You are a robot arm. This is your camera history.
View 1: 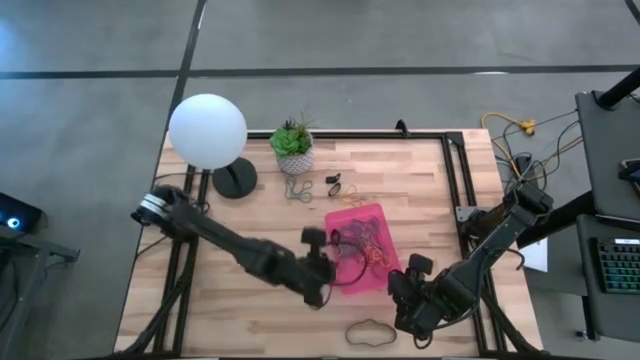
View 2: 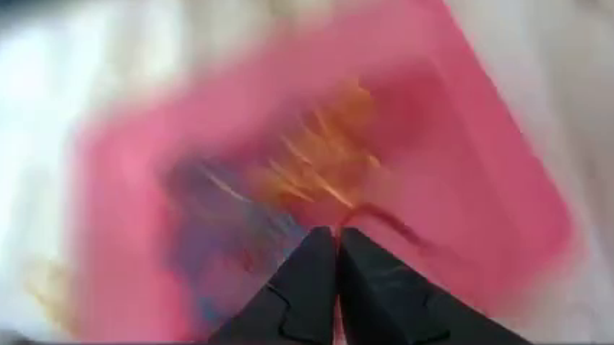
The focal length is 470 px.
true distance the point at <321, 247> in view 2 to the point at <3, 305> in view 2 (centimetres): 36.7
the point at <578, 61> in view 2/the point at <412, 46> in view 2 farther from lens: point at <412, 46> in view 2
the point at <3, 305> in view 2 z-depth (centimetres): 35.6
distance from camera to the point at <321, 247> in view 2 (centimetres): 9.3
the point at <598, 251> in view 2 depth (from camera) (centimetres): 23.1
